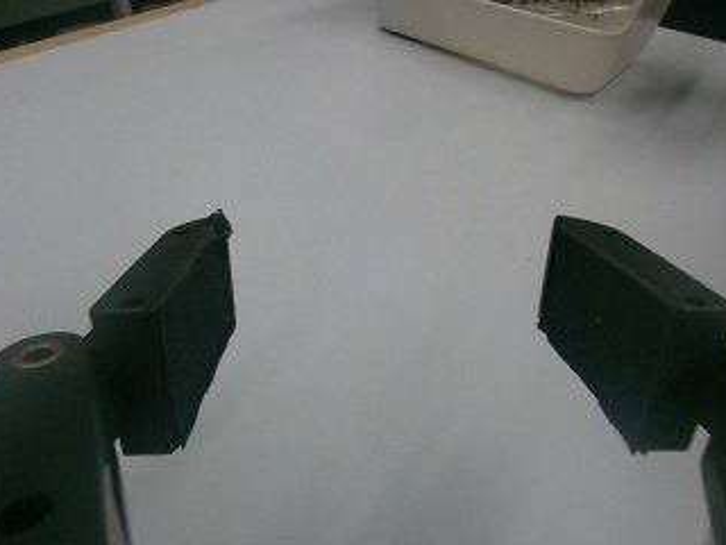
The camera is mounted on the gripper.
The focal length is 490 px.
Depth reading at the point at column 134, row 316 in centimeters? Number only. 7
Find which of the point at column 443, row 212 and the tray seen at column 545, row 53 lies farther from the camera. tray seen at column 545, row 53
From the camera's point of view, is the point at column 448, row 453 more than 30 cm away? no
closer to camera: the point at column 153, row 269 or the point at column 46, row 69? point at column 153, row 269
